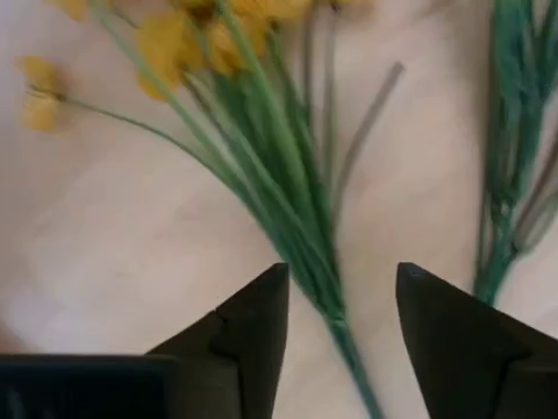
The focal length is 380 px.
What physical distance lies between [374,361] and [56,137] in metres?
0.189

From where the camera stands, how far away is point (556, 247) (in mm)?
162

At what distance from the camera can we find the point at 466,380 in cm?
6.4

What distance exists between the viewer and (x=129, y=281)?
188 millimetres

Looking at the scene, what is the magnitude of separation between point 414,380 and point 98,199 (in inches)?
6.91

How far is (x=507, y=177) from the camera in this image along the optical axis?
0.162m

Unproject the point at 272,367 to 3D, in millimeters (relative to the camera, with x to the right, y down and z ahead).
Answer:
(-1, 35, 82)

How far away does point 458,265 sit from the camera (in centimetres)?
16.8

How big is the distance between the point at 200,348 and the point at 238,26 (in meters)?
0.136

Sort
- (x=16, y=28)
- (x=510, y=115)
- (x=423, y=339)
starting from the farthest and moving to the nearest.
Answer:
1. (x=16, y=28)
2. (x=510, y=115)
3. (x=423, y=339)

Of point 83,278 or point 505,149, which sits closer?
point 505,149

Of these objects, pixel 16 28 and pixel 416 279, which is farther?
pixel 16 28

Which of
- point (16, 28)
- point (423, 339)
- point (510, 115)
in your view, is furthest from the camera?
point (16, 28)

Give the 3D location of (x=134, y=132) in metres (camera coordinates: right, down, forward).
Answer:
(-0.069, -0.037, 0.184)

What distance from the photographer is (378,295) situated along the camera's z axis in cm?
17.3

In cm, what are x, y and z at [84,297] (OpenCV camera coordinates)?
(-9.7, 4.4, 19.2)

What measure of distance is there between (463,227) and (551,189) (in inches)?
1.64

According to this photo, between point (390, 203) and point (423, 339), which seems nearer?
point (423, 339)

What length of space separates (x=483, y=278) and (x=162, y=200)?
154 millimetres

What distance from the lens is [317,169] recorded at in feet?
0.567

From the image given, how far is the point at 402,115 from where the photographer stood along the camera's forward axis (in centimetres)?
16.7

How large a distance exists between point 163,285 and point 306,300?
0.070 m

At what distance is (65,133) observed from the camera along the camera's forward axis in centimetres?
18.8
